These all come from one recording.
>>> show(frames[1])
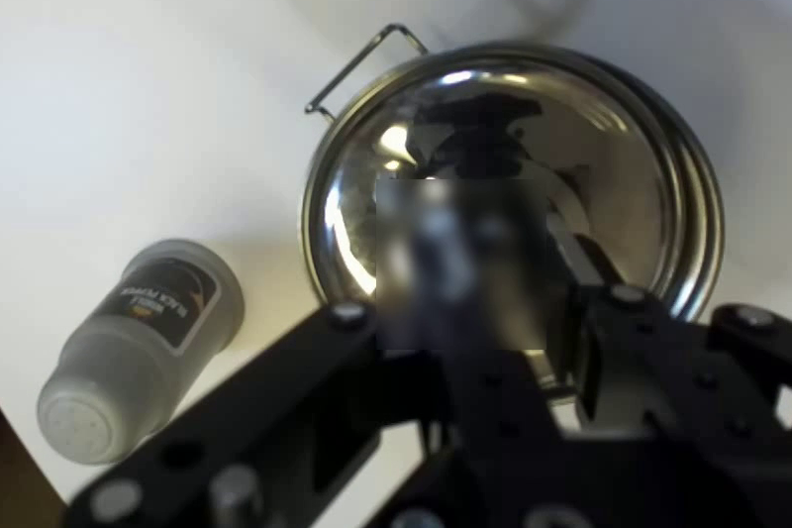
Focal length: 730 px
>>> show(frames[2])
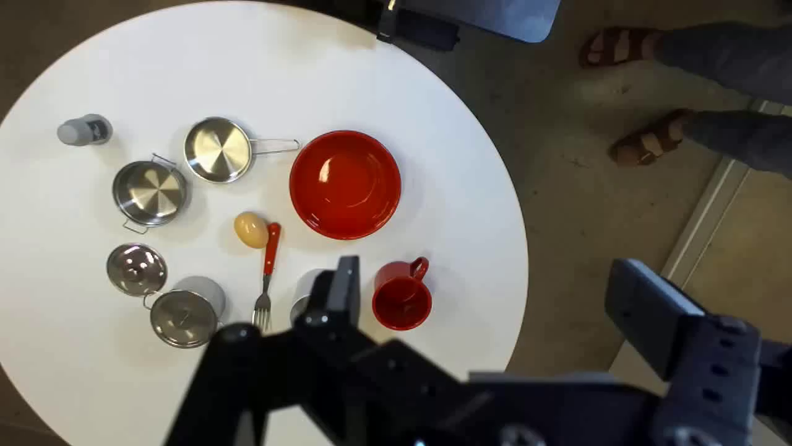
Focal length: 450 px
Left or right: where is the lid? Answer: Left.
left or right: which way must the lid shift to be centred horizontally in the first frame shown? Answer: Left.
